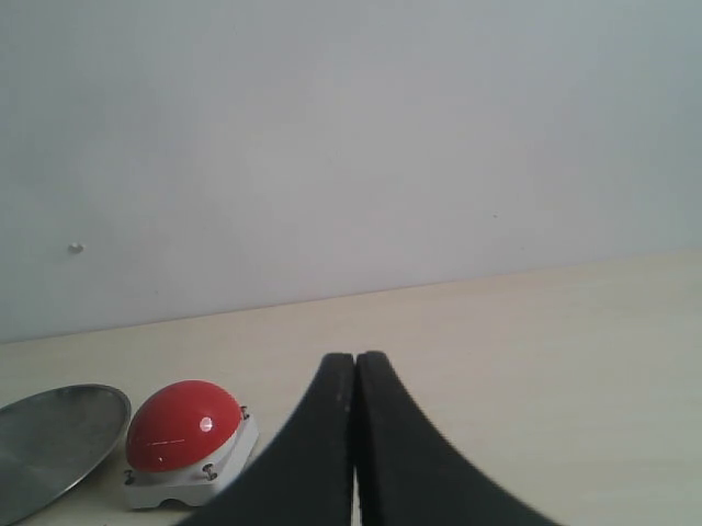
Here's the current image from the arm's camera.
**Question:** what in-plane offset gets the end effector aligned with the red button at [191, 416] in the wrist cam view
Measure in mm. Reply in plain English.
**Answer:** Centering the claw on the red button at [191, 416] means moving it 118 mm left and 194 mm down.

**Question:** Along the tool's pointing axis, how far past the tip is the red button at [191, 416]? Measure in mm. Reply in plain English.
**Answer:** Along the gripper's pointing direction, the red button at [191, 416] lies ahead of the fingertips by 240 mm.

